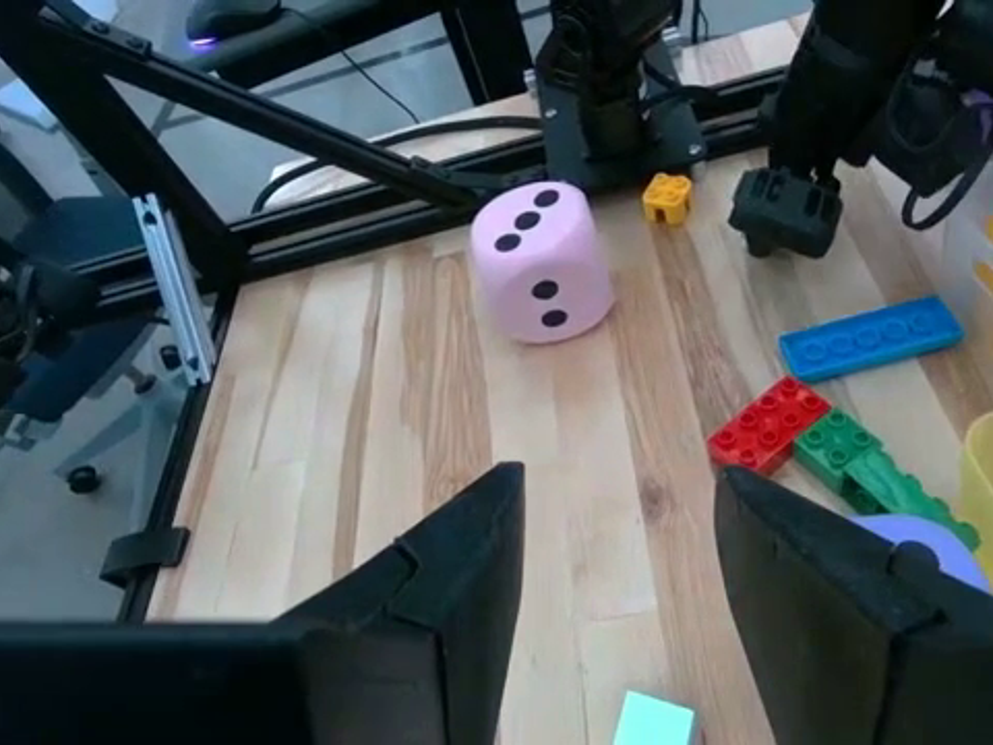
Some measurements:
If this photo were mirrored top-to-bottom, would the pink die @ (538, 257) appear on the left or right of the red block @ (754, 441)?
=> left
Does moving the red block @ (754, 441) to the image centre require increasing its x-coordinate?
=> no
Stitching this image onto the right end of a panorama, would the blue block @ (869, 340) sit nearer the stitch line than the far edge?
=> no
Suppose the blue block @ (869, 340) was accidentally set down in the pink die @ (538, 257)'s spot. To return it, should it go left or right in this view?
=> right
